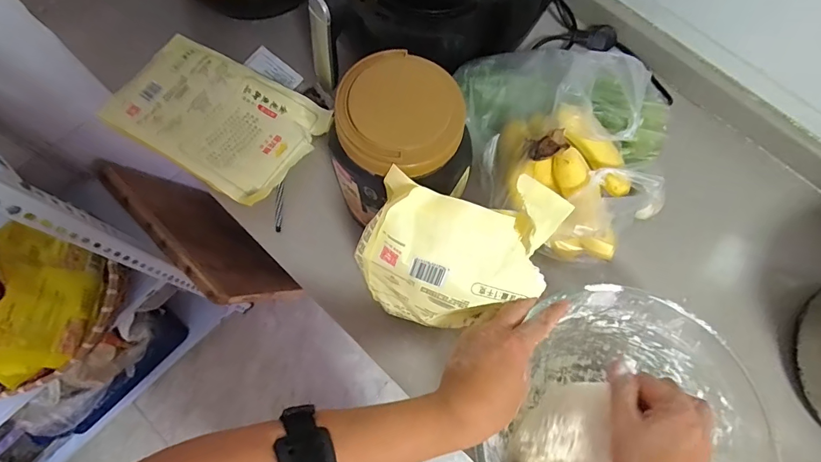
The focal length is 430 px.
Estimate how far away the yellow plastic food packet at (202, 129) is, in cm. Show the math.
Opposite edges: (138, 71), (294, 165)
Actual size ≈ 23.9 cm
Size in the image = √((294 - 138)² + (165 - 71)²) = 182 px
Distance from the camera = focal length · actual size / size in the image = 430 · 23.9 / 182 = 56.5 cm
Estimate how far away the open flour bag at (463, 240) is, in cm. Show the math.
Opposite edges: (363, 230), (557, 229)
Actual size ≈ 17.8 cm
Size in the image = √((557 - 363)² + (230 - 229)²) = 194 px
Distance from the camera = focal length · actual size / size in the image = 430 · 17.8 / 194 = 39.5 cm
